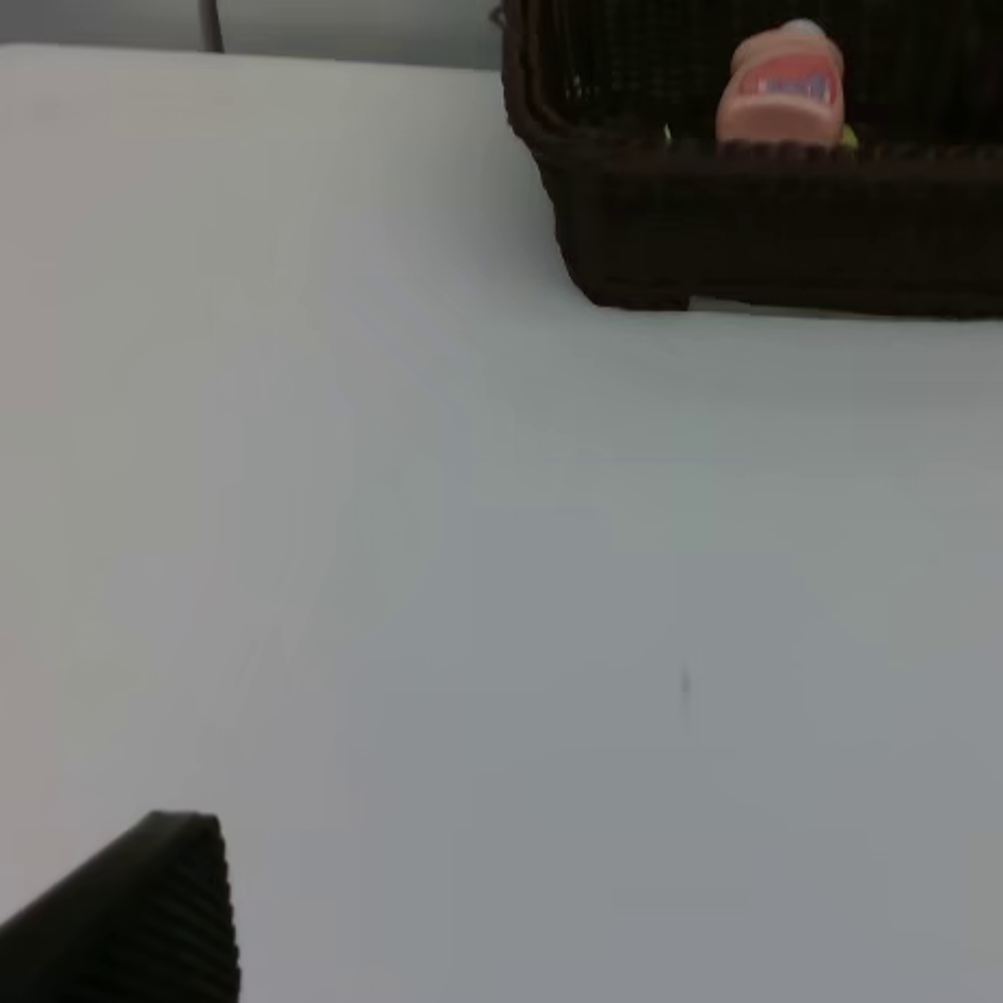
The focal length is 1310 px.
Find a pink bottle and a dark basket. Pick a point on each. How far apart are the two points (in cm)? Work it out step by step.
Pink bottle: at (781, 96), depth ≈ 56.6 cm
Dark basket: at (965, 215), depth ≈ 53.6 cm
Gap across the image ≈ 9.2 cm
Depth gap = 56.6 − 53.6 = 3.0 cm
Total distance = √(gap across the image² + depth gap²) = √(9.2² + 3.0²) = 9.7 cm
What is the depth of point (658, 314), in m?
0.586
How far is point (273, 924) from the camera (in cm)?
40.5
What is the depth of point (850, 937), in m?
0.420
